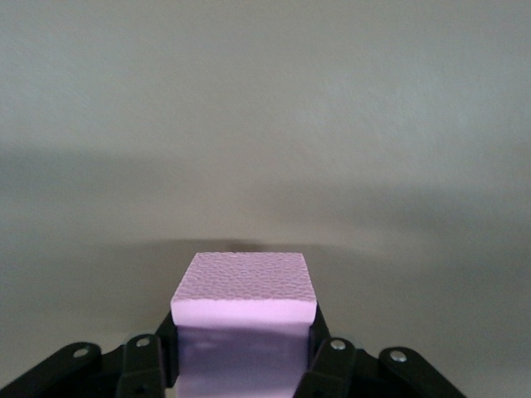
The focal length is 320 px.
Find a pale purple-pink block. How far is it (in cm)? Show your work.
Pixel: (244, 307)
Opposite edges: (177, 325), (309, 325)
Size in pixels = 309 - 177 = 132 px
Physical size ≈ 5.1 cm
Depth = focal length * physical size / size in pixels = 320 * 5.1 / 132 = 12.4 cm
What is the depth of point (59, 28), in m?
0.190
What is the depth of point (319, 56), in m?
0.207
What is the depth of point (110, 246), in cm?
21.5
